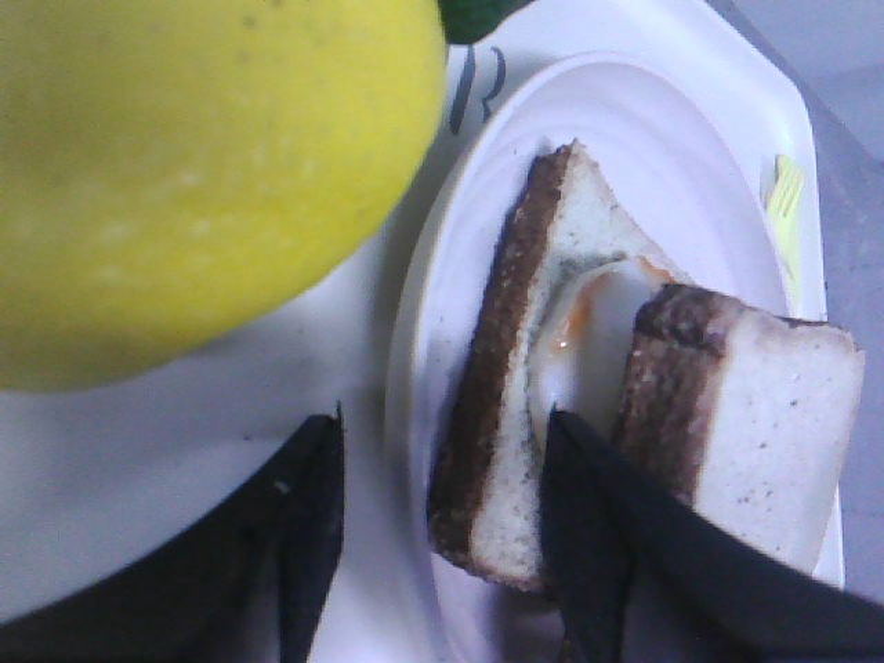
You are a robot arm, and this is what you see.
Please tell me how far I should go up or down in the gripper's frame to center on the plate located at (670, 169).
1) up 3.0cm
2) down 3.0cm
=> 1)
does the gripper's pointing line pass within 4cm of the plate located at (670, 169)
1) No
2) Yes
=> 1)
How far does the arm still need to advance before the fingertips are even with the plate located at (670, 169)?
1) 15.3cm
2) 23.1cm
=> 1)
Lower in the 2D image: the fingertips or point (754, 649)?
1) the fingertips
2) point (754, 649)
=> 2)
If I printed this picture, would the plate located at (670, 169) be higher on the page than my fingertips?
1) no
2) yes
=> 2)
